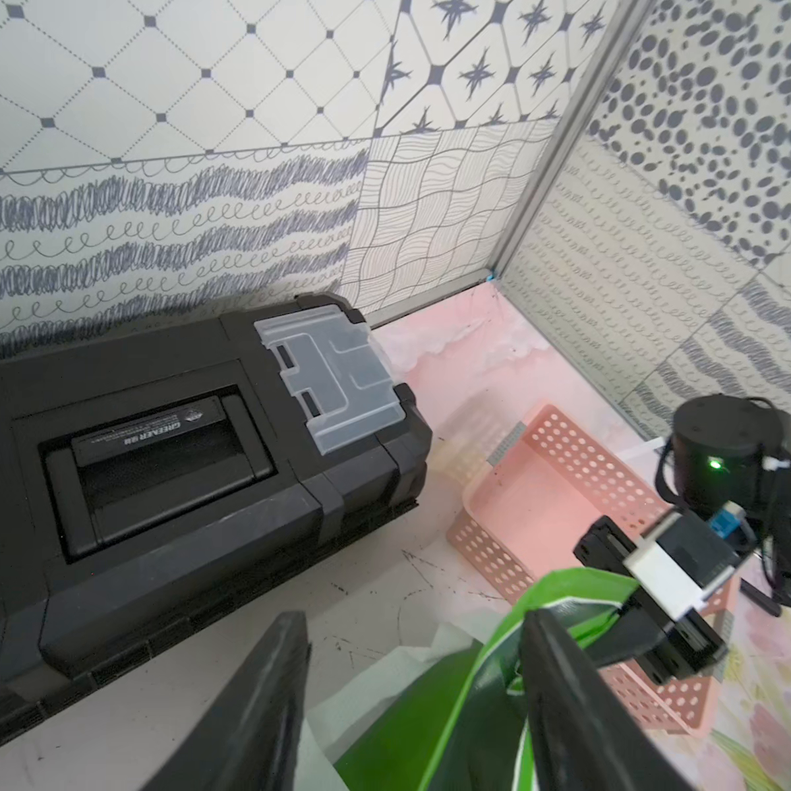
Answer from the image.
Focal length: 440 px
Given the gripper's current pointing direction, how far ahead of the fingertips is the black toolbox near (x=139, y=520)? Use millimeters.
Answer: 143 mm
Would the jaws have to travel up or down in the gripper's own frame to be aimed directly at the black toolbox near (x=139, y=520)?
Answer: down
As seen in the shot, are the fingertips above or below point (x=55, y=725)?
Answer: above
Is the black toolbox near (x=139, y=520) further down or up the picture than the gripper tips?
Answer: up
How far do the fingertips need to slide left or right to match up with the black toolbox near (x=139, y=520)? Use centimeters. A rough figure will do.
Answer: left: 17 cm
